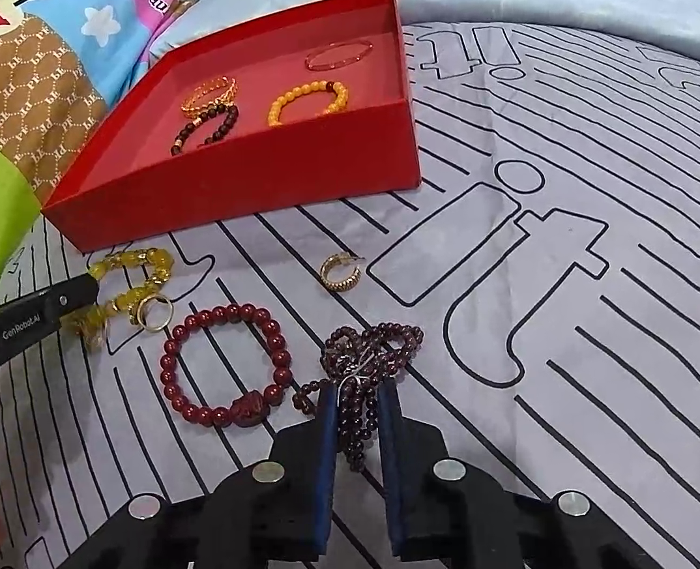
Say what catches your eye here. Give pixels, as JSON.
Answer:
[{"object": "tangled dark garnet bead strand", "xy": [370, 359]}, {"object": "yellow bracelet", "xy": [135, 274]}]

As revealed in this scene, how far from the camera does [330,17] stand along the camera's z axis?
0.318 meters

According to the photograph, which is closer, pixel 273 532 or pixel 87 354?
pixel 273 532

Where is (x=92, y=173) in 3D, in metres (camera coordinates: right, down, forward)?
(-0.198, -0.087, 0.256)

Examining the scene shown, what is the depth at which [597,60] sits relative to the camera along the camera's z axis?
0.240m

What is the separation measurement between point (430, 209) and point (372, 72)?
0.163 m

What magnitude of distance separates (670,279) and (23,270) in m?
0.441

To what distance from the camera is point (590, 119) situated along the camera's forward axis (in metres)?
0.200

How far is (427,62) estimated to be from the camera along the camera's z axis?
0.909 feet

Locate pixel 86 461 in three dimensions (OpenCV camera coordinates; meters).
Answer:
(-0.132, 0.086, 0.155)

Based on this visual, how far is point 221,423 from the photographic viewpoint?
14.9cm

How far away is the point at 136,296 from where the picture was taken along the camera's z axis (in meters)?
0.202

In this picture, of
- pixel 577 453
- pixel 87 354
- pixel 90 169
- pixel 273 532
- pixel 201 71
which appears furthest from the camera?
pixel 201 71

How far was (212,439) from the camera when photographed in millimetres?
148

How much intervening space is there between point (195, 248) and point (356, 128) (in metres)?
0.112

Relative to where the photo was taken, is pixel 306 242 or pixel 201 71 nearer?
pixel 306 242

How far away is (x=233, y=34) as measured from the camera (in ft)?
1.087

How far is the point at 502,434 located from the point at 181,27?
0.586 metres
